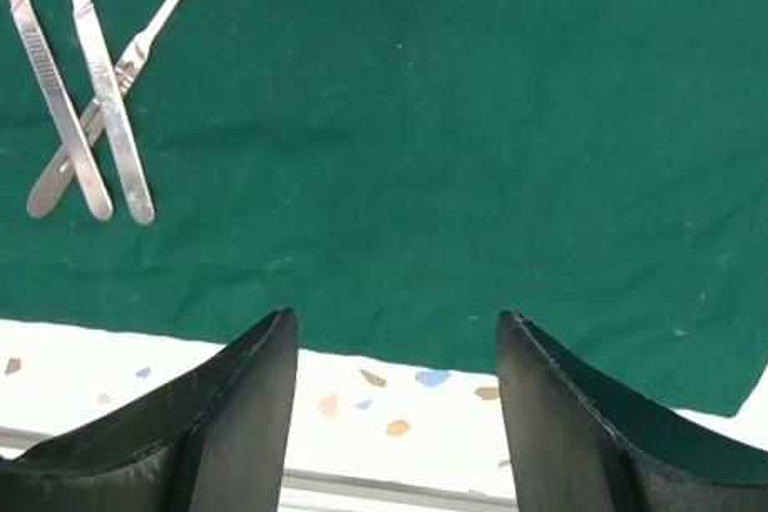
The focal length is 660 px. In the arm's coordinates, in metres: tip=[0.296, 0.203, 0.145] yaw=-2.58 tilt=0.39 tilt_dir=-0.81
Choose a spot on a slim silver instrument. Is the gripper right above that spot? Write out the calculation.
Slim silver instrument: pixel (32, 39)
Spot straight below the gripper: (425, 137)
Error right in the image ~ -0.154 m
Error up in the image ~ 0.038 m
Image right, in the arm's axes = (cos(yaw), sin(yaw)) = (cos(-2.58), sin(-2.58)) = (-0.846, -0.533)
Image up, in the arm's axes = (-sin(yaw), cos(yaw)) = (0.533, -0.846)
Move = error right * image right + error up * image up = -0.154 * (-0.846, -0.533) + 0.038 * (0.533, -0.846) = (0.151, 0.050) m
New position = tip + move = (0.296, 0.203) + (0.151, 0.050) = (0.447, 0.253) m
Distance to move = sqrt(0.151**2 + 0.050**2) = 0.159 m
Lined up (within 0.02 m)? 0.159 >= 0.02, so no
